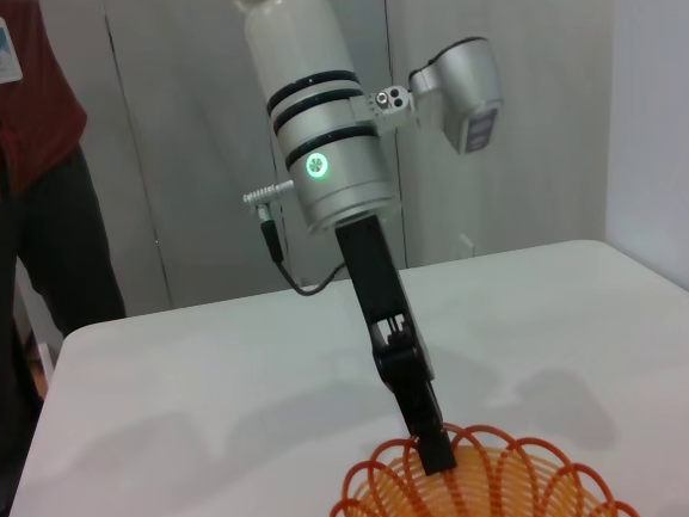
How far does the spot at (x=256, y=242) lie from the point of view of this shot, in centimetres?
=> The depth is 178.6 centimeters.
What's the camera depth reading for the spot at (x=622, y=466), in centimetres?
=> I'd say 47.9 centimeters.
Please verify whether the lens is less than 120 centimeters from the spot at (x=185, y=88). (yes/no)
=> No.
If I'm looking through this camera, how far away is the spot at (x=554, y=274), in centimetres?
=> 75.7 centimeters from the camera.
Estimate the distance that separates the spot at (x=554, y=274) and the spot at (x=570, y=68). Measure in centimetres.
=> About 50.0 centimeters apart.
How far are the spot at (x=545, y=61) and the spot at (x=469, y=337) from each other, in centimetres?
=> 69.9 centimeters
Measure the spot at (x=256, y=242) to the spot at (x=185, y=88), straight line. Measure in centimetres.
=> 40.2 centimeters
